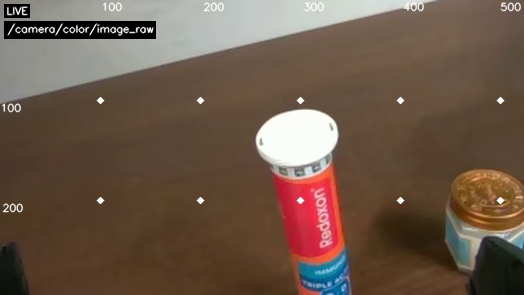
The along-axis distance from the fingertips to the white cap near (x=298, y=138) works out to 8.4 centimetres.
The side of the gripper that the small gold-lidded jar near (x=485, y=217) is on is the right.
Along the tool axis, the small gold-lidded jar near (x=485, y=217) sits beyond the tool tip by 11.7 centimetres.
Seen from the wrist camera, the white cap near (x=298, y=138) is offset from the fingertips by 1.8 centimetres to the right.
